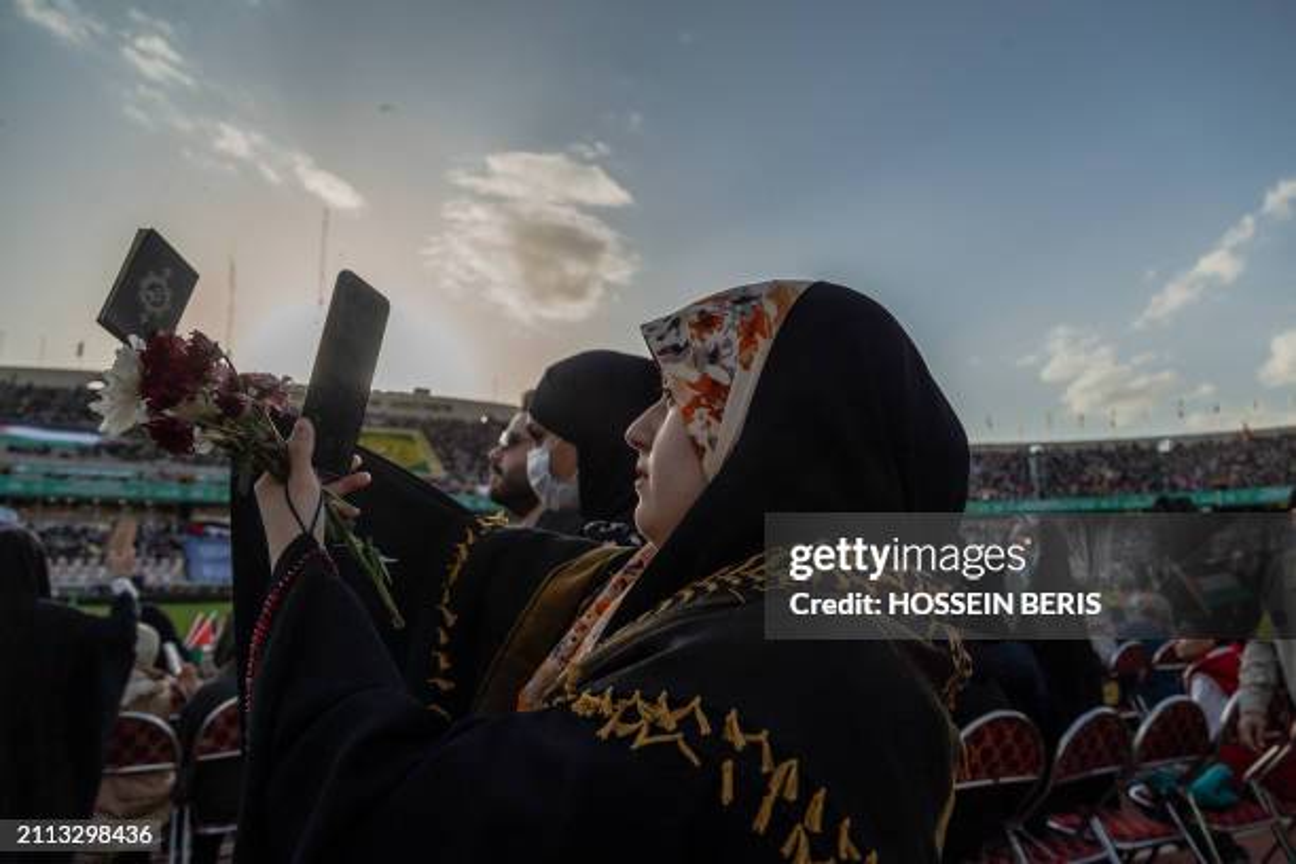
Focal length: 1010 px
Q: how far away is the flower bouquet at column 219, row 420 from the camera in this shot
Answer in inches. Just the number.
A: 30.3
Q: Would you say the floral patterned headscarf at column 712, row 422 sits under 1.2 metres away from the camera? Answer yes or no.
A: Yes
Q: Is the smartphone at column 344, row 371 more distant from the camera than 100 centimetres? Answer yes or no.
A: No
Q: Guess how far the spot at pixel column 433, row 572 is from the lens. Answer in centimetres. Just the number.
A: 92.6
